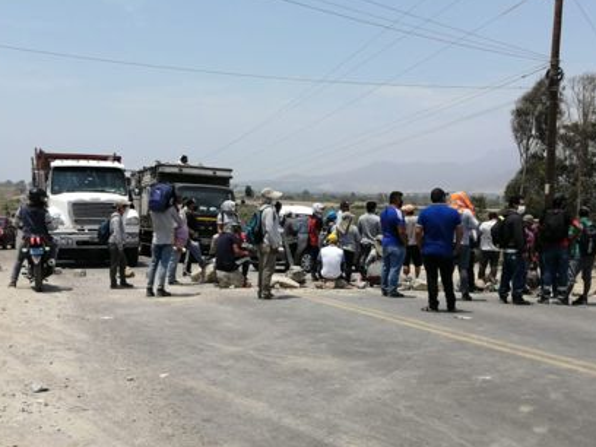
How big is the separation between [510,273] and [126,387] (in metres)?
8.78

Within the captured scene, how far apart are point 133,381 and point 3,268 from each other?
54.4 ft

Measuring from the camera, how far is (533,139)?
216ft

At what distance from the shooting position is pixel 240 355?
318 inches

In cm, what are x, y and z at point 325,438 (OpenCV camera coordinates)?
(19, 154, 525)

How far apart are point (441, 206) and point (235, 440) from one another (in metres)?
7.35

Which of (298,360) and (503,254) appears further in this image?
(503,254)

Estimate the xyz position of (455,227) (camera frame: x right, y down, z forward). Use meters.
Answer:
(2.51, 0.06, 11.75)

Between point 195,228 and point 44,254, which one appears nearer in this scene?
point 44,254

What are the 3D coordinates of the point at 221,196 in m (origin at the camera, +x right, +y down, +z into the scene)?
(-2.63, -0.93, 25.33)

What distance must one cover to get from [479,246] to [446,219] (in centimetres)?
492

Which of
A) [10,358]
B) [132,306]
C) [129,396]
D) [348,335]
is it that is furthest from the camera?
[132,306]

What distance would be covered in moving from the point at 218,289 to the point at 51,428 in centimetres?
915

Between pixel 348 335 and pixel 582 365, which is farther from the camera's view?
pixel 348 335

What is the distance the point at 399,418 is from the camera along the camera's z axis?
5.69m

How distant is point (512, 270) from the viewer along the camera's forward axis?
13495 millimetres

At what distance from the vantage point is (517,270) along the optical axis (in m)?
13.4

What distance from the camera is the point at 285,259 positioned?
799 inches

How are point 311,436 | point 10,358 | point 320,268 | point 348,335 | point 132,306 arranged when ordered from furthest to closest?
point 320,268
point 132,306
point 348,335
point 10,358
point 311,436

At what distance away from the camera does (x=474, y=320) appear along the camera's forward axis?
1070 centimetres

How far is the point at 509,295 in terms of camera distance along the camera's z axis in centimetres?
1525

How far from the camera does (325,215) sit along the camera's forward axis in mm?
19197

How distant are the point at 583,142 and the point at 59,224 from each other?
4727 centimetres
